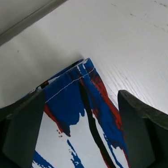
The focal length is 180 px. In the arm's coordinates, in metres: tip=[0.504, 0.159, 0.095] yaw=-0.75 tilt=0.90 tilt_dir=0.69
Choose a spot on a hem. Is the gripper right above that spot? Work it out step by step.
Hem: pixel (69, 77)
Spot straight below the gripper: (73, 87)
Error right in the image: about -0.005 m
Error up in the image: about 0.012 m
Image right, in the arm's axes = (cos(yaw), sin(yaw)) = (cos(-0.75), sin(-0.75)) = (0.732, -0.682)
Image up, in the arm's axes = (-sin(yaw), cos(yaw)) = (0.682, 0.732)
Move = error right * image right + error up * image up = -0.005 * (0.732, -0.682) + 0.012 * (0.682, 0.732) = (0.005, 0.012) m
New position = tip + move = (0.504, 0.159) + (0.005, 0.012) = (0.509, 0.171) m
Distance to move = sqrt(0.005^2 + 0.012^2) = 0.013 m
Lined up (within 0.02 m)? 0.013 < 0.02, so yes
